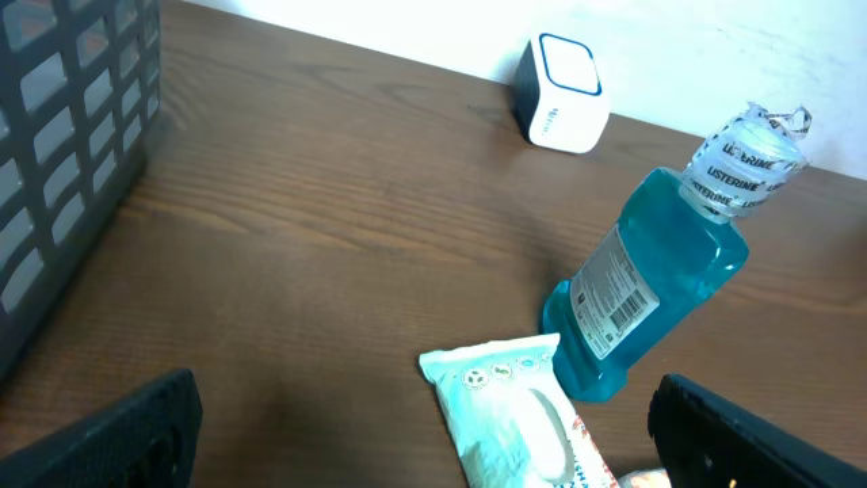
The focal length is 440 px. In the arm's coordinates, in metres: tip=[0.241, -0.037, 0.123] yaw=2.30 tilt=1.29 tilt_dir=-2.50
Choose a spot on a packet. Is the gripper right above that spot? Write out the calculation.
Packet: pixel (524, 446)
Where the gripper would land: below the picture
Gap right in the picture: about 0.076 m
Gap up in the picture: about 0.040 m
Picture right, in the arm's axes = (cos(yaw), sin(yaw)) = (cos(2.30), sin(2.30)) = (-0.666, 0.746)
Picture up, in the arm's axes = (-sin(yaw), cos(yaw)) = (-0.746, -0.666)
Move = gap right * picture right + gap up * picture up = 0.076 * (-0.666, 0.746) + 0.040 * (-0.746, -0.666) = (-0.080, 0.030) m
Target = tip + move = (0.241, -0.037) + (-0.080, 0.030) = (0.161, -0.007) m
Distance to move = sqrt((-0.080)^2 + 0.030^2) = 0.085 m
Lined up (within 0.02 m)? 0.085 >= 0.02, so no
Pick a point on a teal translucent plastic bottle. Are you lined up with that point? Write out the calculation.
Teal translucent plastic bottle: pixel (672, 251)
Where the gripper would land: below the picture
Gap right in the picture: about 0.124 m
Gap up in the picture: about 0.105 m
Picture right, in the arm's axes = (cos(yaw), sin(yaw)) = (cos(2.30), sin(2.30)) = (-0.666, 0.746)
Picture up, in the arm's axes = (-sin(yaw), cos(yaw)) = (-0.746, -0.666)
Move = gap right * picture right + gap up * picture up = 0.124 * (-0.666, 0.746) + 0.105 * (-0.746, -0.666) = (-0.161, 0.023) m
Target = tip + move = (0.241, -0.037) + (-0.161, 0.023) = (0.080, -0.014) m
Distance to move = sqrt((-0.161)^2 + 0.023^2) = 0.163 m
Lined up (within 0.02 m)? 0.163 >= 0.02, so no
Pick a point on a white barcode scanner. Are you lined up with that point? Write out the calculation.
White barcode scanner: pixel (561, 96)
Where the gripper would land: below the picture
Gap right in the picture: about 0.156 m
Gap up in the picture: about 0.393 m
Picture right, in the arm's axes = (cos(yaw), sin(yaw)) = (cos(2.30), sin(2.30)) = (-0.666, 0.746)
Picture up, in the arm's axes = (-sin(yaw), cos(yaw)) = (-0.746, -0.666)
Move = gap right * picture right + gap up * picture up = 0.156 * (-0.666, 0.746) + 0.393 * (-0.746, -0.666) = (-0.397, -0.145) m
Target = tip + move = (0.241, -0.037) + (-0.397, -0.145) = (-0.156, -0.182) m
Distance to move = sqrt((-0.397)^2 + (-0.145)^2) = 0.423 m
Lined up (within 0.02 m)? 0.423 >= 0.02, so no
